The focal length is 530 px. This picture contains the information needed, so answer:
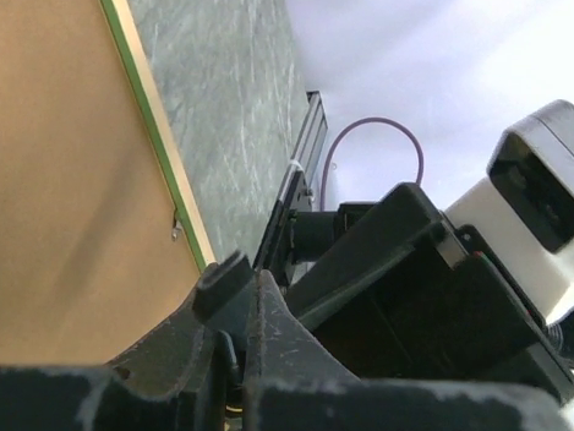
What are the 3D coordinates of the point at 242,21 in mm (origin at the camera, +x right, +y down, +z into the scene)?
(-47, -206, 558)

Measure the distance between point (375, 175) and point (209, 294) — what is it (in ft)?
2.740

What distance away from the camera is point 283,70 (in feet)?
2.243

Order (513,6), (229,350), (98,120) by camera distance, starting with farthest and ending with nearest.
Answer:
(513,6) > (98,120) > (229,350)

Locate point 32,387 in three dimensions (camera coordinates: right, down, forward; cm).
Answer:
(-1.7, 1.1, 3.3)

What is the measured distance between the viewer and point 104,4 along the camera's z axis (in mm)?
310

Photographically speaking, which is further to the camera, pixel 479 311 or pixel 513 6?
pixel 513 6

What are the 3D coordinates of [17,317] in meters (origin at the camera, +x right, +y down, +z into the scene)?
(-0.126, 0.048, 0.241)

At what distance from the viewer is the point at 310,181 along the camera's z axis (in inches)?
30.46

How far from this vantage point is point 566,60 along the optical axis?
729 mm

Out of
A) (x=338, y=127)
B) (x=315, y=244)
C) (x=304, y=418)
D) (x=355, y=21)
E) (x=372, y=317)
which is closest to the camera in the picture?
(x=304, y=418)

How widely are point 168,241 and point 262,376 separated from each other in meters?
0.311

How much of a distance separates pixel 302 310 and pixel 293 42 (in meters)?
0.588

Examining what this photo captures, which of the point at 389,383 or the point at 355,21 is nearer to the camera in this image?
the point at 389,383

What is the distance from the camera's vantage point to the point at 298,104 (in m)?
0.744

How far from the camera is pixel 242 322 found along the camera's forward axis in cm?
10.5

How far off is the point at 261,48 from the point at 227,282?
1.713 feet

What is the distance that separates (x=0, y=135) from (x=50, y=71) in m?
0.051

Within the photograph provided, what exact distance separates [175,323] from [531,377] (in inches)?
5.39

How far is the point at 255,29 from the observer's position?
0.590 meters

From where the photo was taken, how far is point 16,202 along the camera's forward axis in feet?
0.796

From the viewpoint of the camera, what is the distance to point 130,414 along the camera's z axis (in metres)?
0.041

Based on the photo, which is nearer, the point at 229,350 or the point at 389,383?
the point at 389,383
